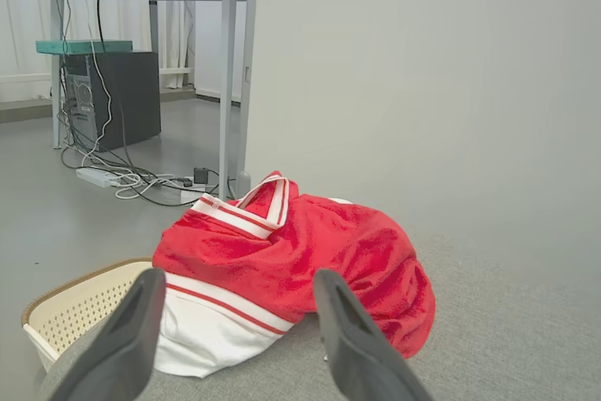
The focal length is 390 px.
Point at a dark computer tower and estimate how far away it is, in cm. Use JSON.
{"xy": [128, 69], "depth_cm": 164.3}
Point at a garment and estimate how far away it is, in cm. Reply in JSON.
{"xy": [243, 252], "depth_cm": 31.4}
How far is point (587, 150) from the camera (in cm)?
63.3
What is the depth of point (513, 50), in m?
0.642
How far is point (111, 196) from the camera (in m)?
1.381
